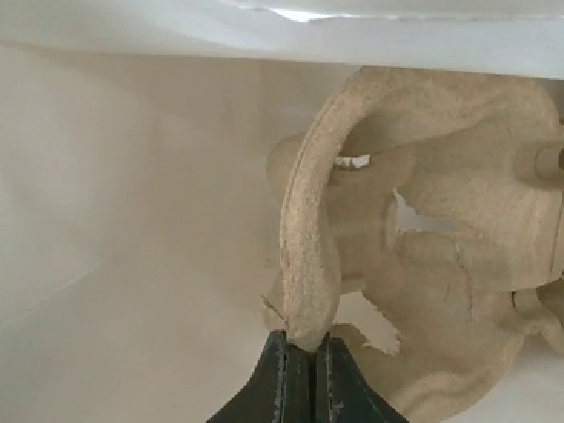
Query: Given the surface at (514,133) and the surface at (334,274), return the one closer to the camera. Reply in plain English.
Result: The surface at (334,274) is nearer the lens.
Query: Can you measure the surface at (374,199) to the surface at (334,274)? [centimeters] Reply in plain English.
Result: I get 3.7 cm.
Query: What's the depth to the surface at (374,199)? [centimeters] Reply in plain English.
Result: I'd say 16.8 cm.
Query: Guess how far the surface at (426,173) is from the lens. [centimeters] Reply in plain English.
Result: Approximately 17.8 cm.
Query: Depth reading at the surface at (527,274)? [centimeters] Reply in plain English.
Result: I'd estimate 18.5 cm.
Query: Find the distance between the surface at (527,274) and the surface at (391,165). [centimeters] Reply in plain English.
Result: About 6.0 cm, straight-line.
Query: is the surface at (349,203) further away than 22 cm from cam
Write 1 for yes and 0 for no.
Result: 0
